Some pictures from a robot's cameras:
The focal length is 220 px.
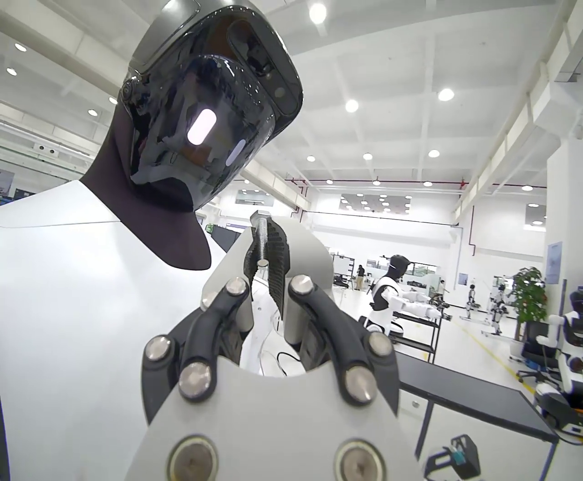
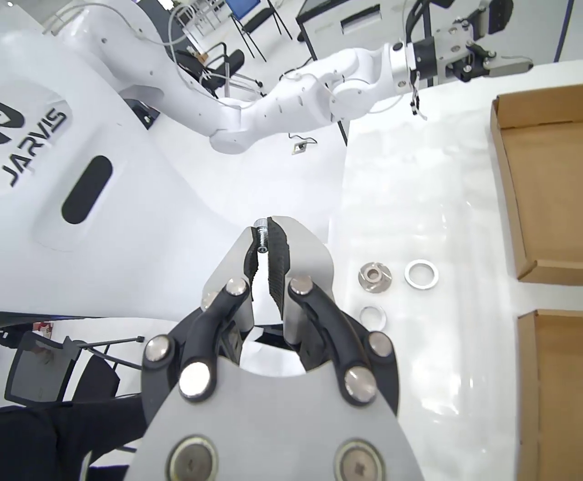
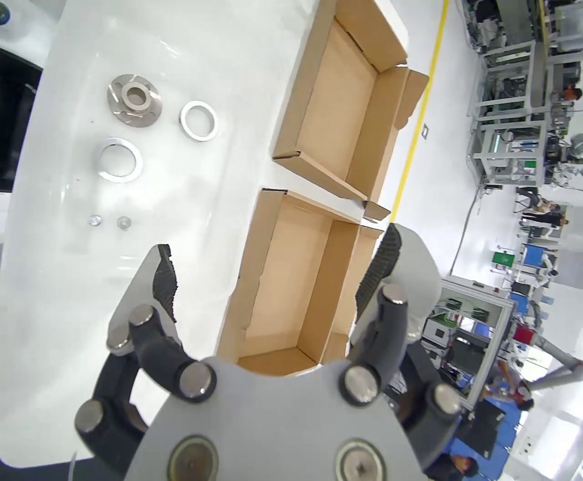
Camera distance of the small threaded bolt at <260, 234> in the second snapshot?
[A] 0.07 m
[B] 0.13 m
B
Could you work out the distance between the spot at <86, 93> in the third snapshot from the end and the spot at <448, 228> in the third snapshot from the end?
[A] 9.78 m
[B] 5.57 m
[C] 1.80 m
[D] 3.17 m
A
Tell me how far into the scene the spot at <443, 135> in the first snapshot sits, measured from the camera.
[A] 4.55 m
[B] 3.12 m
A
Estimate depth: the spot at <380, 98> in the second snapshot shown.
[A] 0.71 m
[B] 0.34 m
B
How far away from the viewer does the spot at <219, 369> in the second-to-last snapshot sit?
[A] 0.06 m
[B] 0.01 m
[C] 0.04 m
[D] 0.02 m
A
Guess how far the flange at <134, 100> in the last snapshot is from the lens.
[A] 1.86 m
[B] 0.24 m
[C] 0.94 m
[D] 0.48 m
B
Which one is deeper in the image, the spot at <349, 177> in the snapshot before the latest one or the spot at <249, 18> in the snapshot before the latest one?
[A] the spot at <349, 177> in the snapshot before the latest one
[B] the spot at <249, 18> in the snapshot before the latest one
B
